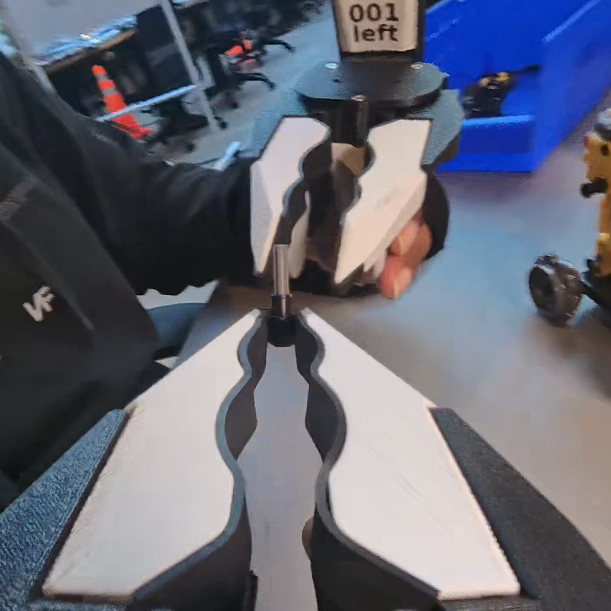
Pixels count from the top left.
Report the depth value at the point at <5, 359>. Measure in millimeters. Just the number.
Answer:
266
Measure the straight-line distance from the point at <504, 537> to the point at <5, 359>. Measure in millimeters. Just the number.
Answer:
284
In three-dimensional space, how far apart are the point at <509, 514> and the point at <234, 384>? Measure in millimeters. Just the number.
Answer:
56
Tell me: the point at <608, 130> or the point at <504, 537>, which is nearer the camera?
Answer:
point at <504, 537>
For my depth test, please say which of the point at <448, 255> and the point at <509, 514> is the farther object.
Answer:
point at <448, 255>
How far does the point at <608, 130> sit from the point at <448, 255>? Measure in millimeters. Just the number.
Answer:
163
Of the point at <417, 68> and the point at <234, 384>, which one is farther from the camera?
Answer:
point at <417, 68>
